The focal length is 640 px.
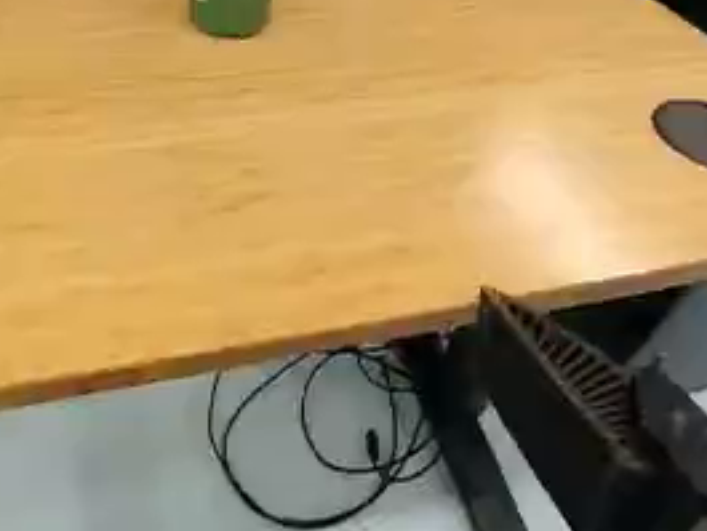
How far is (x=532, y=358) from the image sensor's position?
0.544ft

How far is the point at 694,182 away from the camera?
48.1 cm

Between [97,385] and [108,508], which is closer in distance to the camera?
[97,385]

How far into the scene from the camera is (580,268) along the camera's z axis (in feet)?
1.33

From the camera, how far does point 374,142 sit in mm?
454

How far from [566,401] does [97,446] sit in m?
0.93

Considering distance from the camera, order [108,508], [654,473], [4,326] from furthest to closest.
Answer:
[108,508] → [4,326] → [654,473]

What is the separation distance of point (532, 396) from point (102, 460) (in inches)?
35.45

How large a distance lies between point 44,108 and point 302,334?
257mm

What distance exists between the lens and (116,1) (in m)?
0.54

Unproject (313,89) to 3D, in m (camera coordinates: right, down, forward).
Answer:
(-0.030, -0.137, 0.487)

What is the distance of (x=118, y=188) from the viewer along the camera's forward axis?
383mm

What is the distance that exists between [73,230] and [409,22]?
376mm

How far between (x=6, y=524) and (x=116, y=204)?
27.33 inches

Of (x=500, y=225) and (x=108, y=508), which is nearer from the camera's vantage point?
(x=500, y=225)

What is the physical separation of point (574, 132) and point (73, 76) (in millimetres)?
382

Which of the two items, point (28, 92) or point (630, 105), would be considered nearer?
point (28, 92)

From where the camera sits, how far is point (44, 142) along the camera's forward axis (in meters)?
0.40

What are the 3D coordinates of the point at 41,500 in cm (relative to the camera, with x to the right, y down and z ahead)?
(-43.2, 32.7, 87.9)

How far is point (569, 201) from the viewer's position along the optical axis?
0.45m

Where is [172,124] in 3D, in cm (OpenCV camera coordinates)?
(-12.8, -10.0, 43.2)

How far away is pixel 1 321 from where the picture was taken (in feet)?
1.00

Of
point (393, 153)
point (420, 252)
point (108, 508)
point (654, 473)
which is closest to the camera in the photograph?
point (654, 473)
